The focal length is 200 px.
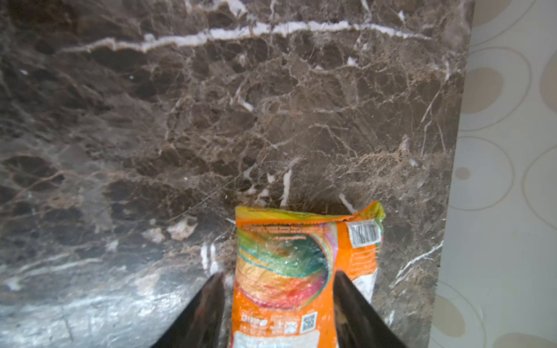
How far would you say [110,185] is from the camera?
0.337 feet

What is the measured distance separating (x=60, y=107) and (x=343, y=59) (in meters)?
0.175

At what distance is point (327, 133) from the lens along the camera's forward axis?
0.156 m

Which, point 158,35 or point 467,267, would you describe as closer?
point 158,35

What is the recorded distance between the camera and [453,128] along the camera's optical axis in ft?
0.754

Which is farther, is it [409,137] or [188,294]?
[409,137]

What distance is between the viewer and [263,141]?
0.442 feet

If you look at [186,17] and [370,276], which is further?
[370,276]

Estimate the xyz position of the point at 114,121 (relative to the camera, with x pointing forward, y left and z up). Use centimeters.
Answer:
(10.0, 8.4, 2.5)

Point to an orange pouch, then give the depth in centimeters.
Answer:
(280, 241), 11.6 centimeters

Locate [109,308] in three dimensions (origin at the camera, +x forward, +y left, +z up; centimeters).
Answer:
(10.9, 9.5, -7.1)

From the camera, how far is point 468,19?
21.6 centimetres

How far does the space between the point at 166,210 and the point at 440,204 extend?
294mm

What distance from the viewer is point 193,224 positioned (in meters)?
0.123

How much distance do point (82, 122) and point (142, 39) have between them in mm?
49

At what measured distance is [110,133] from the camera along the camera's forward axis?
0.100 metres

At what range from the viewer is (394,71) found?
0.178m

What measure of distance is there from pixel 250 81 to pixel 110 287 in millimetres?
139
